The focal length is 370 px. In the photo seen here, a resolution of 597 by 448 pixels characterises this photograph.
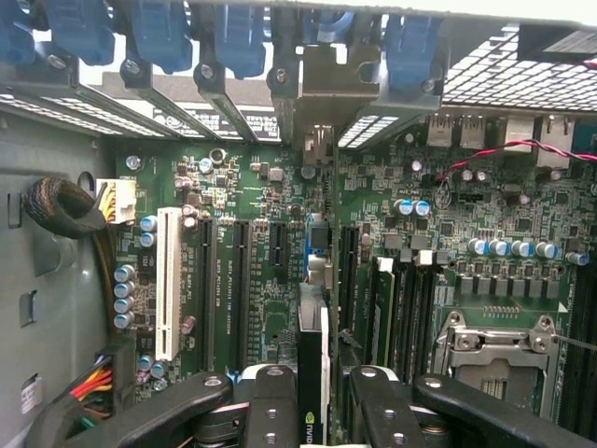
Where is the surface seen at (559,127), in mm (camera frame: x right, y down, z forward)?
(131, -50, 181)

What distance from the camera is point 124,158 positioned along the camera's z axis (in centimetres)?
20.9

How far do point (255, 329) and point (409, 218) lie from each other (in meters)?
0.112

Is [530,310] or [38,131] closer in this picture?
[38,131]

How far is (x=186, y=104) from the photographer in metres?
0.123

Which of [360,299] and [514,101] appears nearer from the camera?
[514,101]

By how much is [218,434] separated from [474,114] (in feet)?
0.597

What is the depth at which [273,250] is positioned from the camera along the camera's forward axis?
0.698ft

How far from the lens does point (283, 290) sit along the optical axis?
21.8cm

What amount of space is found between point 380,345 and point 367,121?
0.135 m

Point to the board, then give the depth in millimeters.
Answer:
[243, 187], 212 millimeters

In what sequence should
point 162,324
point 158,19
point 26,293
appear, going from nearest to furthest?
1. point 158,19
2. point 26,293
3. point 162,324

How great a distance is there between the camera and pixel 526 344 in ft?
0.717

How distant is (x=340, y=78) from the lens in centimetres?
10.0

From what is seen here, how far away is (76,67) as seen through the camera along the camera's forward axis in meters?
0.101

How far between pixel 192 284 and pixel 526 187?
0.204m

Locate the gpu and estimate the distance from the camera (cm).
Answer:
(310,348), 13.1 cm

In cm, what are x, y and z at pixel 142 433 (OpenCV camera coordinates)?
(-3.3, 4.4, 7.8)

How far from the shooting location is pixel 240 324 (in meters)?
0.218
